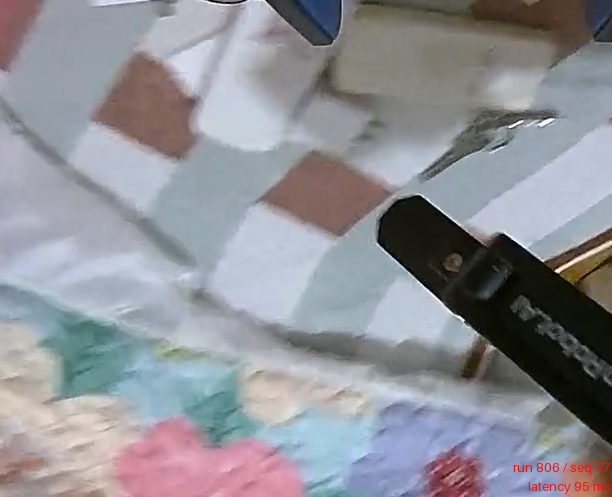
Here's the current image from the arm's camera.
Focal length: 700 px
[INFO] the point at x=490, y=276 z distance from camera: 5.4 in.
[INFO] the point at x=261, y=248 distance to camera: 20.5 in.
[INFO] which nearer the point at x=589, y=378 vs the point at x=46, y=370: The point at x=589, y=378.
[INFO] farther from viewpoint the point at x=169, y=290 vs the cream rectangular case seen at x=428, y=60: The point at x=169, y=290.
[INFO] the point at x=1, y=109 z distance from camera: 16.7 in.
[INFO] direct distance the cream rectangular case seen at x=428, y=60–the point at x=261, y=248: 7.9 in.
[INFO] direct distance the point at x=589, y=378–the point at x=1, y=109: 16.2 in.
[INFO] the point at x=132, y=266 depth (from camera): 18.2 in.
